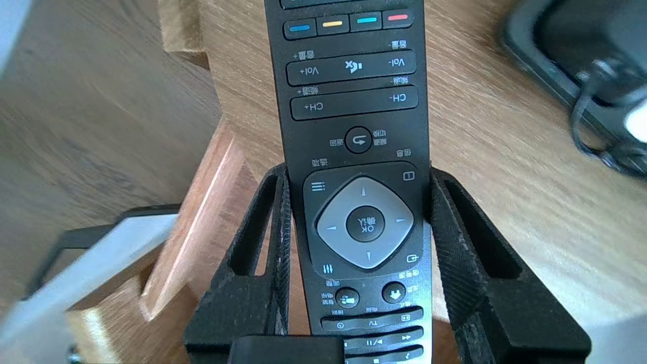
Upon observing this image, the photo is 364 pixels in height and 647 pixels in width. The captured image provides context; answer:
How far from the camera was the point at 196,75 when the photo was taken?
829 millimetres

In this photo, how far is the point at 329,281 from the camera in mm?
118

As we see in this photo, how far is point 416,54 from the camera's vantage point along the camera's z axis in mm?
107

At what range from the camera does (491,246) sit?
8.8 cm

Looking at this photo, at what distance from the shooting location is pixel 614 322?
199 mm

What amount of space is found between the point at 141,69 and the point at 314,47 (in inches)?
35.65

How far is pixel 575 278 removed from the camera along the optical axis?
0.650ft

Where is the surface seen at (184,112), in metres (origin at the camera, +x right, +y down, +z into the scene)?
(-0.353, -0.183, 0.840)

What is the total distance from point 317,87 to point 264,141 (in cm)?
8.2

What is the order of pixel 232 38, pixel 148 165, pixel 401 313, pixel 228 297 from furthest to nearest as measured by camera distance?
pixel 148 165 > pixel 232 38 > pixel 401 313 > pixel 228 297

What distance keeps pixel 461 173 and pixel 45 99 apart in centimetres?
107.8

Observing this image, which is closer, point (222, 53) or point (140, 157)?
point (222, 53)

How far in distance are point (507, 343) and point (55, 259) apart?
84.6 centimetres

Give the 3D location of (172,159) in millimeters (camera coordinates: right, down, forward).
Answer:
(-389, -65, 853)

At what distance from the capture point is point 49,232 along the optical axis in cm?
88.6

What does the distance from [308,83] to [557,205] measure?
173 mm

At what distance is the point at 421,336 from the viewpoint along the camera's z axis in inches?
4.76

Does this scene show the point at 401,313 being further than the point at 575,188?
No

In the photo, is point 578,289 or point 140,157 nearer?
point 578,289

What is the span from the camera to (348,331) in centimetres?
12.1

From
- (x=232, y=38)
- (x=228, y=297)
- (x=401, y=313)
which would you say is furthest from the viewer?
(x=232, y=38)

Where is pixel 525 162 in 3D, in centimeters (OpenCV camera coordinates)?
(11.8, -1.3, 18.7)

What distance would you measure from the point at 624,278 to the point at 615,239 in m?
0.026
